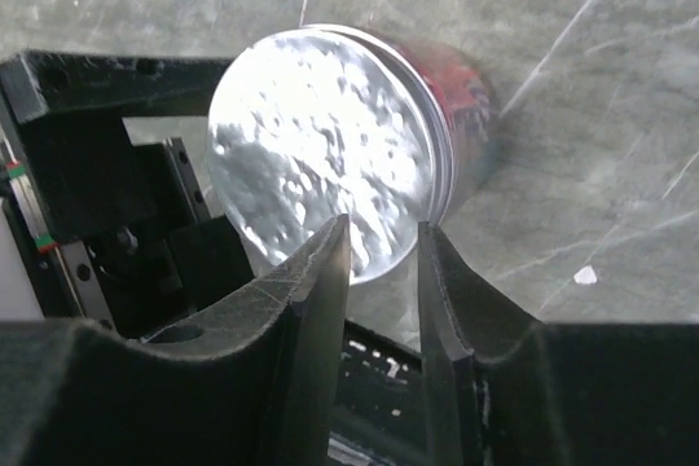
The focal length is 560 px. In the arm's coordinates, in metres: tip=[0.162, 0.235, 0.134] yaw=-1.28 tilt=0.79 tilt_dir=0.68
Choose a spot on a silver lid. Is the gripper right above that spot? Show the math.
Silver lid: at (321, 149)
Spot straight below the gripper: (484, 164)
Gap right in the picture: about -0.029 m
Gap up in the picture: about 0.018 m
Picture right, in the arm's axes = (cos(yaw), sin(yaw)) = (cos(-1.28), sin(-1.28)) = (0.287, -0.958)
Picture up, in the arm's axes = (-sin(yaw), cos(yaw)) = (0.958, 0.287)
Move = gap right * picture right + gap up * picture up = -0.029 * (0.287, -0.958) + 0.018 * (0.958, 0.287) = (0.009, 0.033) m
Goal = tip + move = (0.162, 0.235) + (0.009, 0.033) = (0.171, 0.268) m
Length of the move = sqrt(0.009^2 + 0.033^2) = 0.034 m
Lined up (within 0.02 m)? 0.034 >= 0.02, so no
